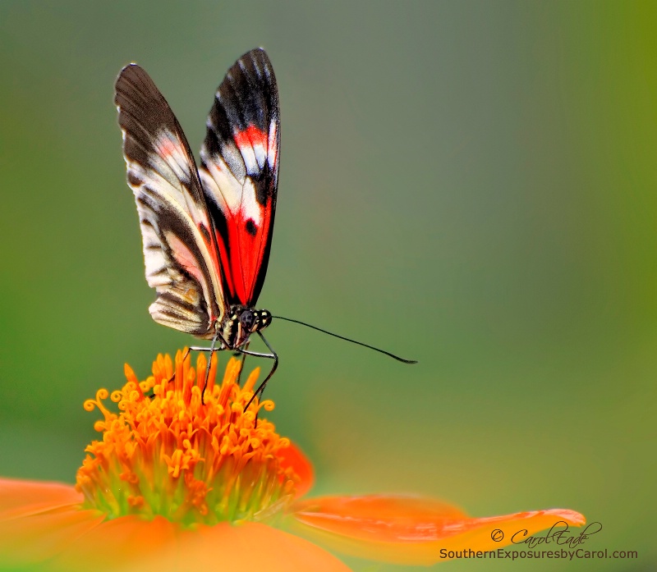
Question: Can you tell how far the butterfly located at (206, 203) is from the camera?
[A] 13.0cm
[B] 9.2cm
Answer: A

